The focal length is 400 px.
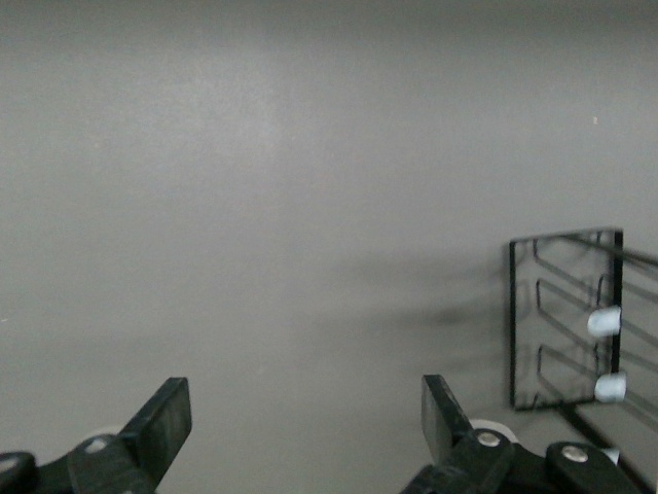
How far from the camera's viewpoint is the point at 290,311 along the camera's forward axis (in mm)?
498

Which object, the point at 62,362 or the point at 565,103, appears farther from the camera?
the point at 62,362

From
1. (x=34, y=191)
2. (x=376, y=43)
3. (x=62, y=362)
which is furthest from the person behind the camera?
(x=62, y=362)

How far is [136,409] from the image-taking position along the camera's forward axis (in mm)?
523

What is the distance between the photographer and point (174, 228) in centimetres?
47.8

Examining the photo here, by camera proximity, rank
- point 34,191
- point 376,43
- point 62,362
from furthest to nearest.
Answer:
1. point 62,362
2. point 34,191
3. point 376,43

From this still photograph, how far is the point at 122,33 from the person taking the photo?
1.432 ft

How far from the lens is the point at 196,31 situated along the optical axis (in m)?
0.436

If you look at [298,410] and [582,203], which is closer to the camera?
[582,203]

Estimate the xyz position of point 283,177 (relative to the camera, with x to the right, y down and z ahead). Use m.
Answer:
(-0.057, -0.086, 0.467)

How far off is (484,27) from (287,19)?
21.8 centimetres

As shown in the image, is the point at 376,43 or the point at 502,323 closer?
the point at 376,43

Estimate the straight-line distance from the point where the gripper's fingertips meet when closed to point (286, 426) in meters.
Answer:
0.405

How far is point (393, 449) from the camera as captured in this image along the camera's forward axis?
53.5cm

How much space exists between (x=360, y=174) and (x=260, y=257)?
6.13 inches

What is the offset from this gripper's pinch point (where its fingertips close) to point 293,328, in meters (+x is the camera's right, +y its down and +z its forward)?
(-0.038, 0.035, 0.338)

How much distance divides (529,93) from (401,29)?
6.41 inches

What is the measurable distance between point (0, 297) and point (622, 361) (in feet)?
2.608

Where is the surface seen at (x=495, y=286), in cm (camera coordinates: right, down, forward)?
(20.2, 4.4, 49.3)

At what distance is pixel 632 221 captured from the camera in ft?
1.570

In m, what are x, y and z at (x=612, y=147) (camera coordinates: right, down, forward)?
(0.328, -0.121, 0.462)

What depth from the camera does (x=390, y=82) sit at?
448mm

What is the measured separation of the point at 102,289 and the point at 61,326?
0.249ft

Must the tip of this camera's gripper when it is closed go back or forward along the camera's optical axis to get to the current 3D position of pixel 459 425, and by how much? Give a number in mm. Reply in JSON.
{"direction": "back", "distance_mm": 49}

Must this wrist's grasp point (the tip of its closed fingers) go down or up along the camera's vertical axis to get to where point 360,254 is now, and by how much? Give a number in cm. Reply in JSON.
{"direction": "up", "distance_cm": 5.8}

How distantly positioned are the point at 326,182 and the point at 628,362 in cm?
45.3

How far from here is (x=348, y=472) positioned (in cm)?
54.2
